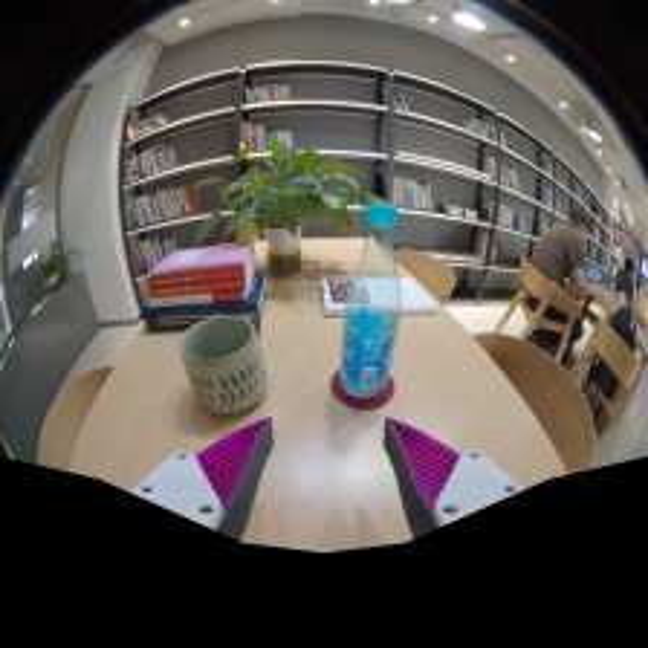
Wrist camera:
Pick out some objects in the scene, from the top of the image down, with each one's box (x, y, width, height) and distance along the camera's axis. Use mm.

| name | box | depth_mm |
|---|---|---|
| green potted plant | [194, 139, 191, 136] | 487 |
| red book | [185, 191, 23, 23] | 1610 |
| clear plastic bottle | [341, 202, 61, 197] | 236 |
| wooden chair | [396, 249, 61, 55] | 911 |
| red book | [148, 266, 98, 23] | 416 |
| dark blue book | [142, 275, 121, 61] | 420 |
| white book | [321, 278, 116, 37] | 524 |
| green ceramic cup | [179, 315, 87, 99] | 238 |
| red round coaster | [330, 370, 66, 41] | 301 |

